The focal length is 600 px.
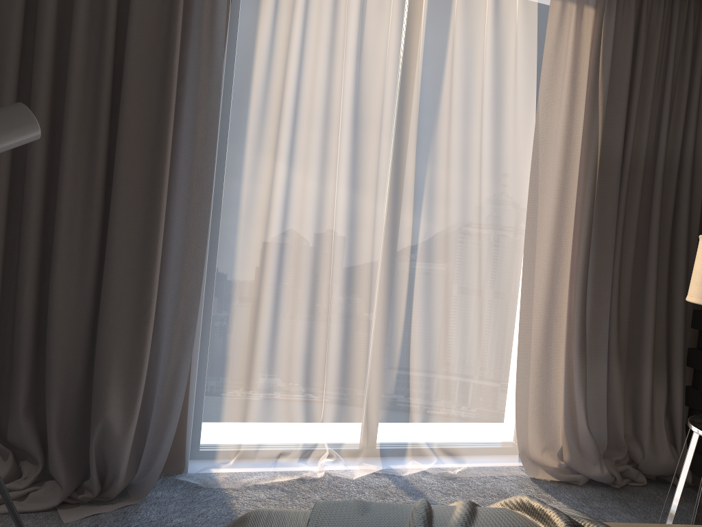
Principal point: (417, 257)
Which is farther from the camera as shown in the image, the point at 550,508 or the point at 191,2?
the point at 191,2

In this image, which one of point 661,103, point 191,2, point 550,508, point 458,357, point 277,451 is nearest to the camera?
point 550,508

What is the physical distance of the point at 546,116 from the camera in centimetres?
290

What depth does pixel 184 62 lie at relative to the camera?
242cm

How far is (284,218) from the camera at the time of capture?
261cm

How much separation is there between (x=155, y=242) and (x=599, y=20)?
2275mm

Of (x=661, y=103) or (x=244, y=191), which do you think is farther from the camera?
(x=661, y=103)

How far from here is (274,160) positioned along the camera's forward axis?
255cm

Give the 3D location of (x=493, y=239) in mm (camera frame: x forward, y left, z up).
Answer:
(2934, -373, 89)

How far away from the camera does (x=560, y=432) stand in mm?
2945

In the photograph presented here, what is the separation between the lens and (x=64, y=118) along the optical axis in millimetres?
2209

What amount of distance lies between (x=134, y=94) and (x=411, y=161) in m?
1.14

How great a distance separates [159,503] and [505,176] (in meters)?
2.02

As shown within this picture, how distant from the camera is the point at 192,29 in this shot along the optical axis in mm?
2376

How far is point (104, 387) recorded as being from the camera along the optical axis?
7.24ft

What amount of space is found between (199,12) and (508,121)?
4.64 ft

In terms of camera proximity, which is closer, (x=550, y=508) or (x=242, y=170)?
(x=550, y=508)

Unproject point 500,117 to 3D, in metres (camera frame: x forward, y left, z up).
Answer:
(2.86, -0.40, 0.66)

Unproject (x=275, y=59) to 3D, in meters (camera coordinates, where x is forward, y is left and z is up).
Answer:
(2.49, 0.58, 0.82)

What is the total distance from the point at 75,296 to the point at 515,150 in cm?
198

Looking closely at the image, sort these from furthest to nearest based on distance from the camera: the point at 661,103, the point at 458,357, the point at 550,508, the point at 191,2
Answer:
1. the point at 661,103
2. the point at 458,357
3. the point at 191,2
4. the point at 550,508

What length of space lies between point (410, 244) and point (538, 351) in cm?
86

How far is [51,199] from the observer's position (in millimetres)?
2288
